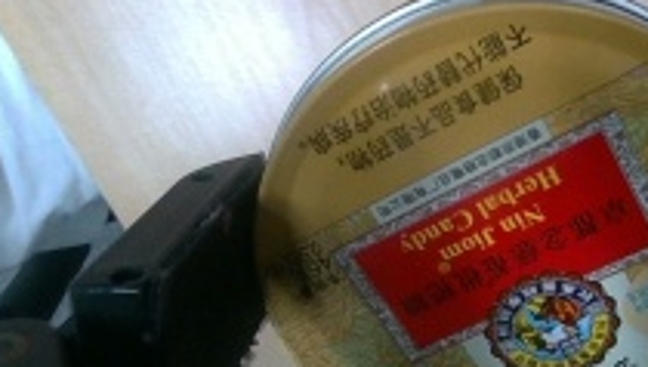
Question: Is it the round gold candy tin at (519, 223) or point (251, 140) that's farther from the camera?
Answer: Looks like point (251, 140).

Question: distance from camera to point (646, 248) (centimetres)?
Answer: Estimated at 7.9 centimetres.

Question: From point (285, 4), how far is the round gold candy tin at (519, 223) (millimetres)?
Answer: Just about 221 millimetres.

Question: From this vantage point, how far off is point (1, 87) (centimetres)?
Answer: Point (1, 87) sits about 34.8 centimetres away.

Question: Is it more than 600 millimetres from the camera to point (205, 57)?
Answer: no

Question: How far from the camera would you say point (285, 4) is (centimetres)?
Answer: Roughly 28.3 centimetres from the viewpoint.

